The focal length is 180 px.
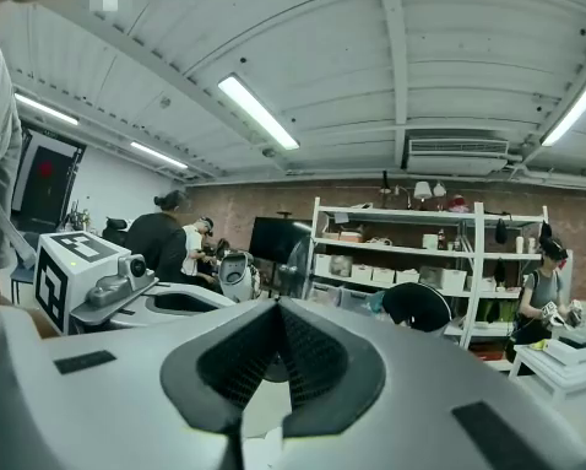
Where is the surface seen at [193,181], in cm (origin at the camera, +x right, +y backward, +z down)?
(-286.5, -470.7, -149.7)

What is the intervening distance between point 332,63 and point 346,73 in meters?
0.167

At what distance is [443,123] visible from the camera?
1460 millimetres

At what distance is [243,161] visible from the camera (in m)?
3.619

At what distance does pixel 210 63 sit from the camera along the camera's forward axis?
1224 mm

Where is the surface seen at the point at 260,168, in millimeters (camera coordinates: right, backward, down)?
(-707, -3834, -1445)

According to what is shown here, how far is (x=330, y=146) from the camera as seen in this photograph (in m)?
2.659

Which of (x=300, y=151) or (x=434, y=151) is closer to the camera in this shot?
(x=434, y=151)

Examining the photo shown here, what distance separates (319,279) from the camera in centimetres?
245.9

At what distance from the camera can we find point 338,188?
3.060 metres

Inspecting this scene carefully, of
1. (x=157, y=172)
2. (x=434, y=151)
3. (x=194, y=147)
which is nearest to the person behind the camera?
(x=434, y=151)

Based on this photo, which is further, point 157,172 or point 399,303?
point 157,172

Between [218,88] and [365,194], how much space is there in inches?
101.43

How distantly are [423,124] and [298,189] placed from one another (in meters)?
2.288

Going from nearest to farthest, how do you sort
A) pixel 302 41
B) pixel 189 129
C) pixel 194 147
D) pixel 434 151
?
pixel 302 41 → pixel 434 151 → pixel 189 129 → pixel 194 147

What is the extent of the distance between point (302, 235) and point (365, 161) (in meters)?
1.649

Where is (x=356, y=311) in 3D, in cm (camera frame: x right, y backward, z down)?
(74.7, -212.6, 90.8)

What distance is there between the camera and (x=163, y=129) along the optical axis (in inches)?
96.95

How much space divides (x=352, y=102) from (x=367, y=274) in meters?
1.953

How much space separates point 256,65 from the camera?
1286mm

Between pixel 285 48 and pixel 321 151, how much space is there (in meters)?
1.841

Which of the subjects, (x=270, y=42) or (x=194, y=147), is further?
(x=194, y=147)

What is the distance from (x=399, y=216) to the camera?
217.1cm
